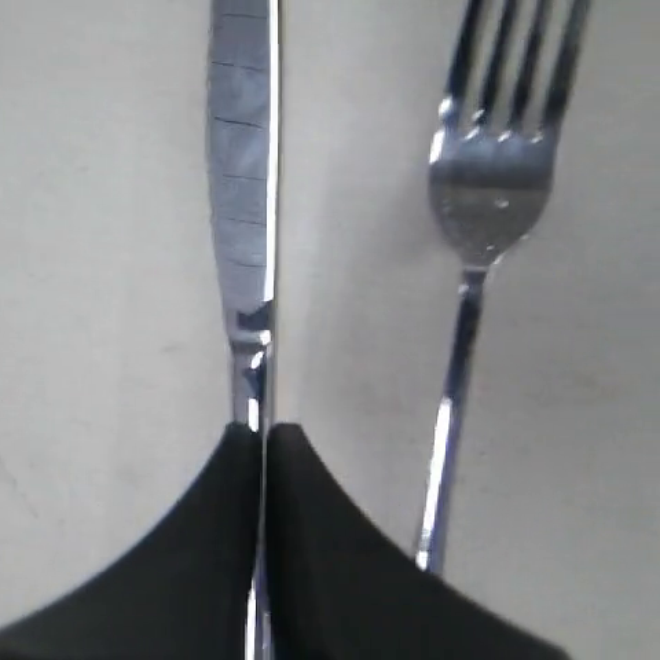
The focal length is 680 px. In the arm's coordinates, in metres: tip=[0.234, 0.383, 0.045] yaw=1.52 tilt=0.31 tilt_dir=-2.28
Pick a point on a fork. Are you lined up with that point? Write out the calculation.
Fork: at (492, 180)
Going straight down, the gripper lands at: (296, 406)
Error right in the picture ~ 0.041 m
Error up in the picture ~ 0.056 m
Picture right, in the arm's axes = (cos(yaw), sin(yaw)) = (cos(1.52), sin(1.52)) = (0.051, 0.999)
Picture up, in the arm's axes = (-sin(yaw), cos(yaw)) = (-0.999, 0.051)
Move = error right * picture right + error up * picture up = 0.041 * (0.051, 0.999) + 0.056 * (-0.999, 0.051) = (-0.054, 0.044) m
Goal = tip + move = (0.234, 0.383) + (-0.054, 0.044) = (0.180, 0.427) m
Distance to move = sqrt((-0.054)**2 + 0.044**2) = 0.070 m
Lined up (within 0.02 m)? 0.070 >= 0.02, so no
